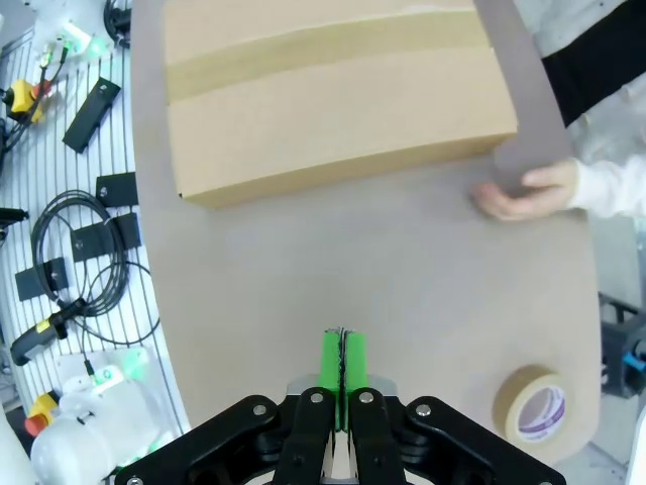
**please estimate depth for point (x=221, y=275)
Report lengths in m. Reply in plain English.**
The photo places point (x=221, y=275) at a depth of 0.431 meters.

**Who's closer to the camera, point (x=608, y=440) or point (x=278, y=207)? Reply in plain English.**
Looking at point (x=608, y=440) and point (x=278, y=207), the camera sits closer to point (x=278, y=207).

**Of point (x=155, y=247) and point (x=617, y=294), is the latter farther from the camera? (yes/no)**
Yes

**Find the distance between point (x=113, y=223) and the camera. Report lengths in m. Reply in plain English.**
In this image, the depth of point (x=113, y=223) is roughly 0.558 meters.

**Please estimate how far point (x=278, y=207) lies from point (x=155, y=247). Report lengths in m. Reply in plain English.**
Measured in 3D, the distance from point (x=278, y=207) to point (x=155, y=247) is 0.166 meters.

**How far back from the lens is point (x=637, y=296)? Report lengths in m. Reply in plain English.**
The distance between the lens and point (x=637, y=296) is 1.268 meters.

